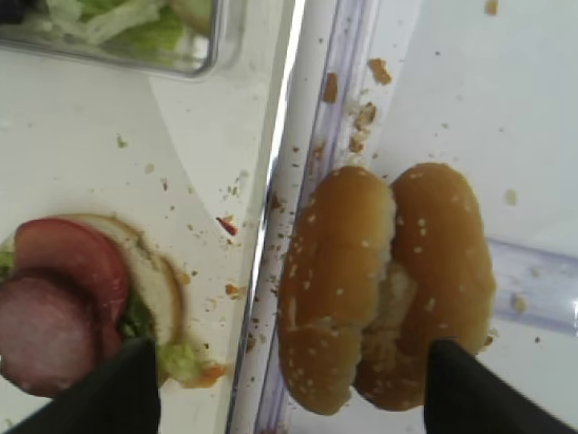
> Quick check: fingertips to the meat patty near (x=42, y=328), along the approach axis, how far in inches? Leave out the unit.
3.4
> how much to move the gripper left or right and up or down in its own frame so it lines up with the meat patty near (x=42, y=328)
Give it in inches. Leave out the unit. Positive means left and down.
[4.0, 1.6]
